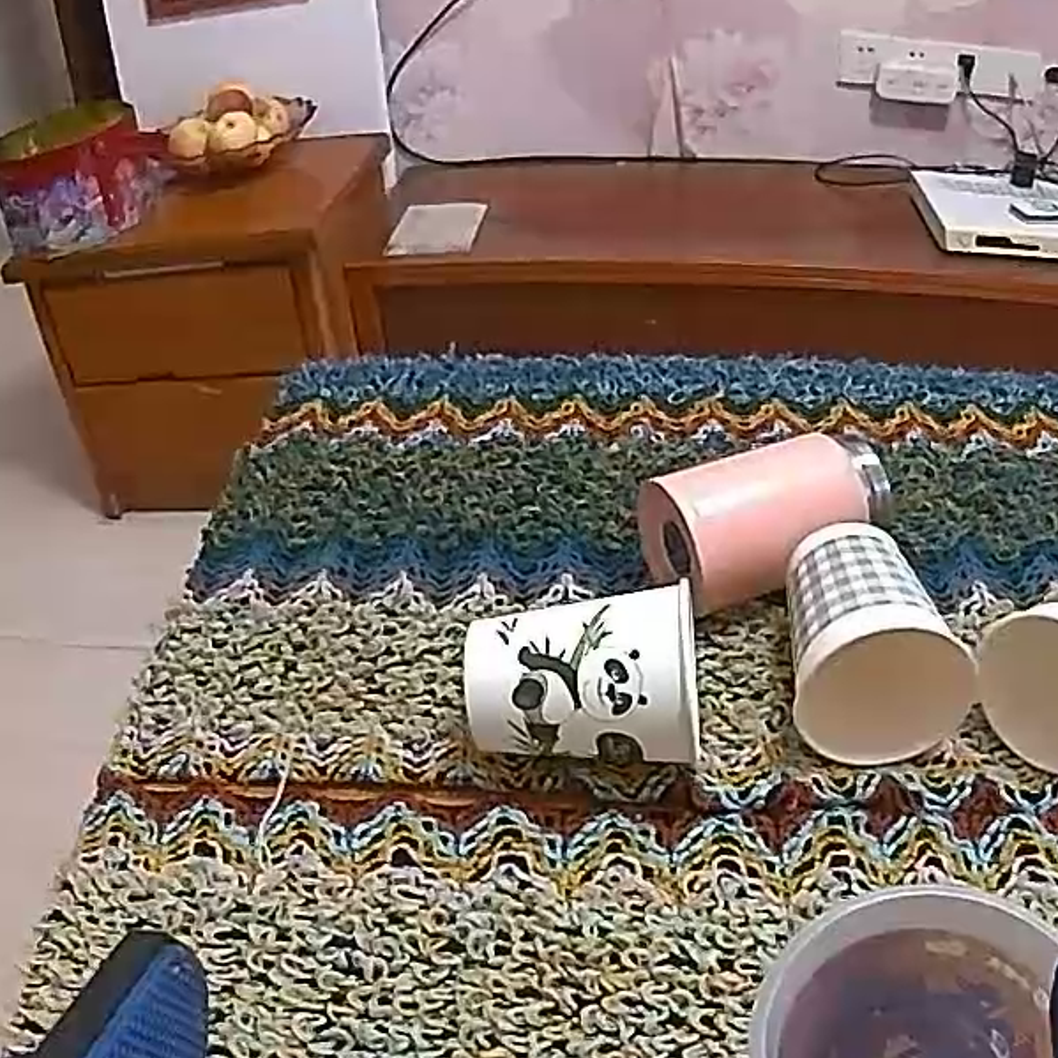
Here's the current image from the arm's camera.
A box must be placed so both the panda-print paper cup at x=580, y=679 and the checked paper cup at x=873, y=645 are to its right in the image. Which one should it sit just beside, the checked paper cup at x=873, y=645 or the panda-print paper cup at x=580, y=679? The panda-print paper cup
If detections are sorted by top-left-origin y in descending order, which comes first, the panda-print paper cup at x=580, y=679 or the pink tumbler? The panda-print paper cup
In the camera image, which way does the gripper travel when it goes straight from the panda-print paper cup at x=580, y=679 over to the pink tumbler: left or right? Right
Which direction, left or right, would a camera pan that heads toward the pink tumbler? Right
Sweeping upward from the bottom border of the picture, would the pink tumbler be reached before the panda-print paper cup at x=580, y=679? No
